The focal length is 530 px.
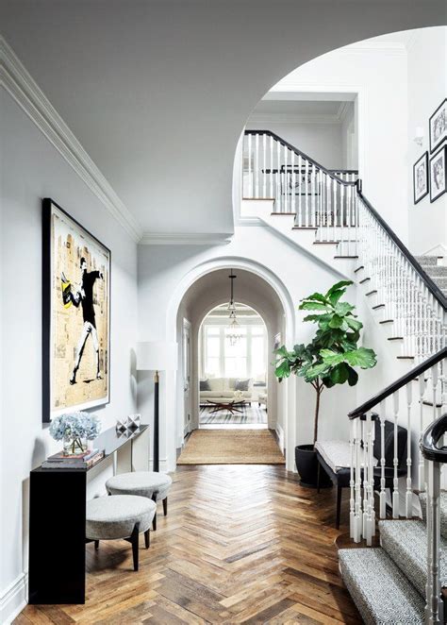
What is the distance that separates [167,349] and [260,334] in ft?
36.1

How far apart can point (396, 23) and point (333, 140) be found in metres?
7.53

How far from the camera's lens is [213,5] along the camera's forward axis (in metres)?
2.26

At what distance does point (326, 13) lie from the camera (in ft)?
7.50

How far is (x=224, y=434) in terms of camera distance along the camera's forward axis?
30.4ft

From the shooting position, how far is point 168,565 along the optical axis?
3.43 metres

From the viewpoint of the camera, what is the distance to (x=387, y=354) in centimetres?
519

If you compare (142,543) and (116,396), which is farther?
(116,396)

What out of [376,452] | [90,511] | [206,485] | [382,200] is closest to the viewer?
[90,511]

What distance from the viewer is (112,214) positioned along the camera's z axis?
4996 millimetres

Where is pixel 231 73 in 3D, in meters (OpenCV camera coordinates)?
(0.04, -1.27, 2.81)

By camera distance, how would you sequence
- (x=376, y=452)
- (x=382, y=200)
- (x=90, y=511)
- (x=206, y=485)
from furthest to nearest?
(x=382, y=200) → (x=206, y=485) → (x=376, y=452) → (x=90, y=511)

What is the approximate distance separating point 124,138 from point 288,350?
350cm

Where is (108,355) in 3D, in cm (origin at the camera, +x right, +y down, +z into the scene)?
(-103, 38, 472)

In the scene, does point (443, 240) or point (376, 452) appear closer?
point (376, 452)

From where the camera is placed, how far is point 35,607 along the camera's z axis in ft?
9.41

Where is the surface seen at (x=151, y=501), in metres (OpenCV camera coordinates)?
(-0.48, 1.25, 3.49)

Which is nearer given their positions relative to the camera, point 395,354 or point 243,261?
point 395,354

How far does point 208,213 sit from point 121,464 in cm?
257

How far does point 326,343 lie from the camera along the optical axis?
18.0 ft

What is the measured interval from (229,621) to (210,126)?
9.47ft

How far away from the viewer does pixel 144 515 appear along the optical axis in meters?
3.31

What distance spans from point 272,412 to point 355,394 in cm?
420
